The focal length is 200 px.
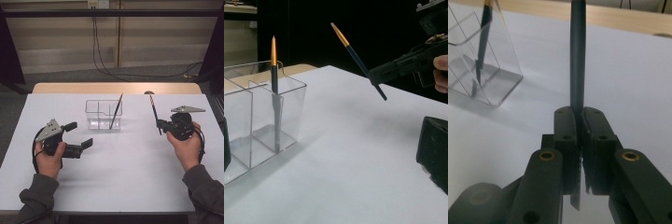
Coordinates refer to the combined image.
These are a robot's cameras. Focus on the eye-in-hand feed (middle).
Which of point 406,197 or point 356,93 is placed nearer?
point 406,197

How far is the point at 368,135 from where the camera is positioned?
1.112ft

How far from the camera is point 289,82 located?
0.251 metres

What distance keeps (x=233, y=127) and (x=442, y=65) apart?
0.873ft

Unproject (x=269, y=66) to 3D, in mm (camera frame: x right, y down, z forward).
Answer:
(-87, -59, 255)

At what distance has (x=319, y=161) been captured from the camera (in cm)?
25.6

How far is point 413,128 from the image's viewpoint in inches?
15.67

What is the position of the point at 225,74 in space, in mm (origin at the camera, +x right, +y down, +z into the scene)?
(-119, -41, 202)

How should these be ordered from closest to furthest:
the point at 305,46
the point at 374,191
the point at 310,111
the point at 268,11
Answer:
the point at 374,191, the point at 310,111, the point at 268,11, the point at 305,46

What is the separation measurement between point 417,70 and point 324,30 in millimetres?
1194

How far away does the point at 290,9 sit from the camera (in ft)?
4.751

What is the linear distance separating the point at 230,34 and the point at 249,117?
1.658 m

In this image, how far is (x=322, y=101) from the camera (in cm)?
41.8

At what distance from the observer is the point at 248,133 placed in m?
0.186

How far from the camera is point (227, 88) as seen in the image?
0.188 m

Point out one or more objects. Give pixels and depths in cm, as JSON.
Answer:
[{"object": "organiser", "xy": [240, 116], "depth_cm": 16.7}]

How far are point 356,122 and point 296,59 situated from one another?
131.4 centimetres

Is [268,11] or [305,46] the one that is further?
[305,46]
